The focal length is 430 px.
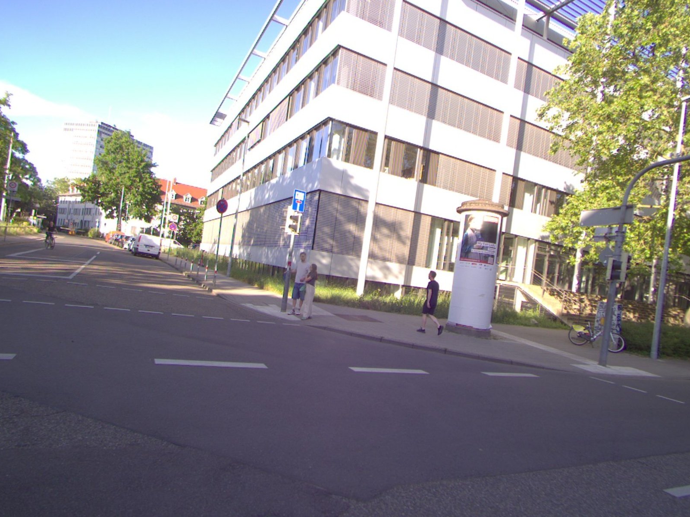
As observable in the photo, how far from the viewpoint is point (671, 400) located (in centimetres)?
806

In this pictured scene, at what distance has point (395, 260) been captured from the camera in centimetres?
2486

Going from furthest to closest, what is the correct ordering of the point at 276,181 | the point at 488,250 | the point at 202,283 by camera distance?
the point at 276,181 > the point at 202,283 > the point at 488,250

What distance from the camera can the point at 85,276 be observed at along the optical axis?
14889 millimetres

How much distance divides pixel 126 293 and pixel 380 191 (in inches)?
598

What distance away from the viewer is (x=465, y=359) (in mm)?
9641

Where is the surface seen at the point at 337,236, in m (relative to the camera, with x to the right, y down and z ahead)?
(-0.37, -1.16, 23.26)

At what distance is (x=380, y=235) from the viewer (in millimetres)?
24391

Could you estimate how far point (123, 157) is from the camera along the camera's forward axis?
266 feet

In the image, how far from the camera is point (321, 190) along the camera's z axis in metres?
22.6

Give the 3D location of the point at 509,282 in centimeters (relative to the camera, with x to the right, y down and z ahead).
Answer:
(1140, 159, 2896)

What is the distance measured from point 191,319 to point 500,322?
538 inches

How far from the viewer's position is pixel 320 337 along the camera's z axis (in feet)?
31.9

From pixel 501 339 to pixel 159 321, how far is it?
10.2 meters

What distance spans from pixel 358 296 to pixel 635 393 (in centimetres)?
1139

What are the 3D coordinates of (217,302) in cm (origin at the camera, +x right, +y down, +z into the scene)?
(-407, 136, 1374)

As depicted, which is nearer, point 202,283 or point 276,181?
point 202,283

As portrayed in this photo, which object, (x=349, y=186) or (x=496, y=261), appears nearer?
(x=496, y=261)

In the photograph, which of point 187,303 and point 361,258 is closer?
point 187,303

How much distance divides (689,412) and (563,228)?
11334 mm

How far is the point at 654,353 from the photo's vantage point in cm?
1398

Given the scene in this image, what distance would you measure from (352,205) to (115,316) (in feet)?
53.5

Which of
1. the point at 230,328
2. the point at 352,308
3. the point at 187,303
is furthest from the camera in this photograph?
the point at 352,308
